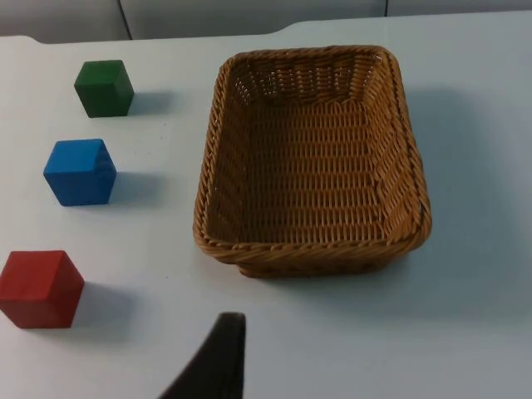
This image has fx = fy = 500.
**How much is the width of the blue cube at (80,172)?**
About 0.075 meters across.

**the green cube at (102,85), width**
Approximately 0.068 meters.

**I need the width of the woven wicker basket.**
Close to 0.197 meters.

**Would you say the green cube at (102,85) or the woven wicker basket is farther from the camera?**
The green cube is the farther one.

**Work out which of the red cube at (41,283) and the blue cube at (80,172) is closer to the camera.**
I'd say the red cube.

